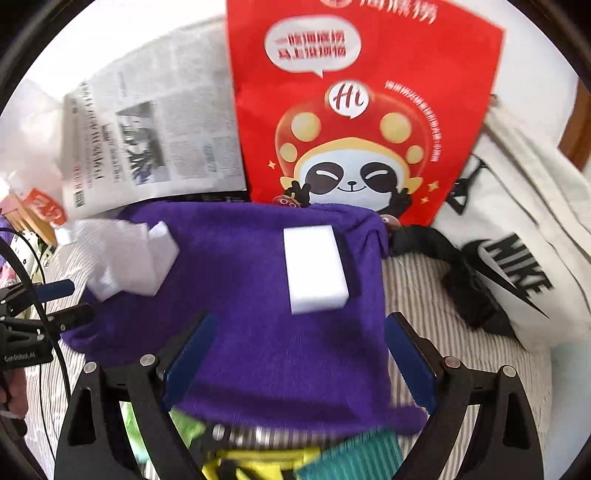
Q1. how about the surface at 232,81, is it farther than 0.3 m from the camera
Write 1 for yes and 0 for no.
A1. 0

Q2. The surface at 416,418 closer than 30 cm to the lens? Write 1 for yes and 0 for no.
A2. 1

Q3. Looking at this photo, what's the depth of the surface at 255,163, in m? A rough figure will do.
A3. 0.22 m.

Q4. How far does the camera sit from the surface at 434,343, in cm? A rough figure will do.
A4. 19 cm.

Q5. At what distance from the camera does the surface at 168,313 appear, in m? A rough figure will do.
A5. 0.20 m.

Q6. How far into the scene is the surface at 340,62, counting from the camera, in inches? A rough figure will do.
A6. 5 in.

